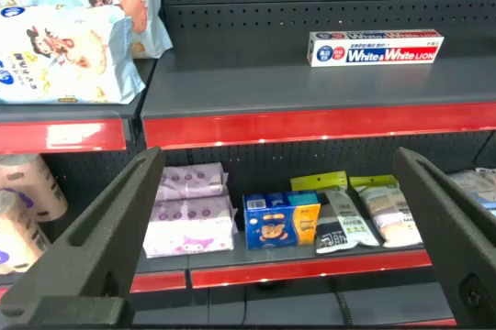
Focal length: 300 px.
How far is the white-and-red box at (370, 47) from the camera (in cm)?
50.3
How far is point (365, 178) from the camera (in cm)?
90.3
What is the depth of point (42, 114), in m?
0.394
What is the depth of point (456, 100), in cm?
42.3
